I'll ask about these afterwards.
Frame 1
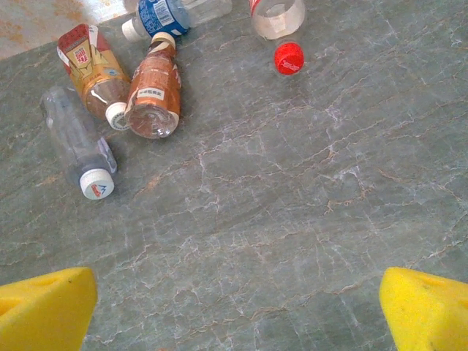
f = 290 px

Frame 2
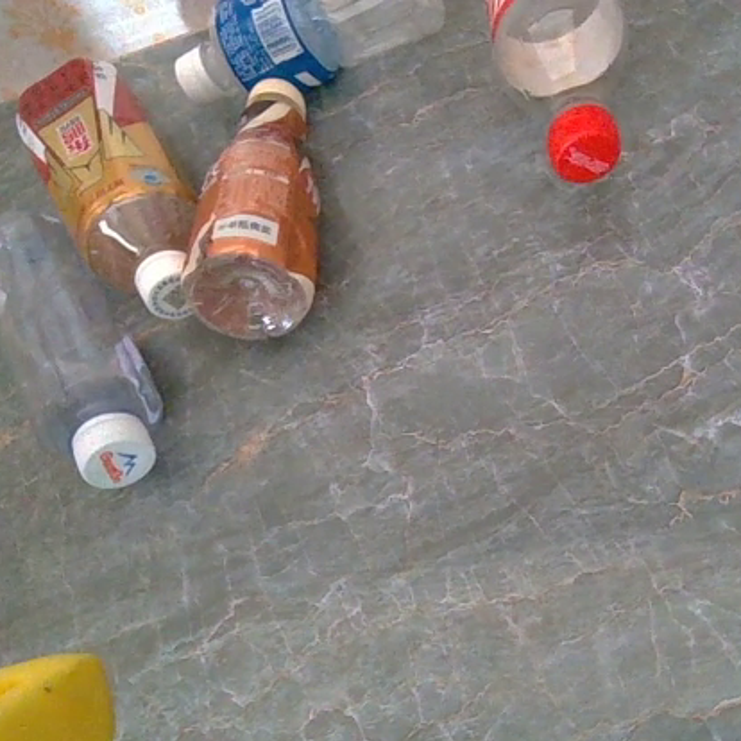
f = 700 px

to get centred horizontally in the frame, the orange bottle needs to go right.
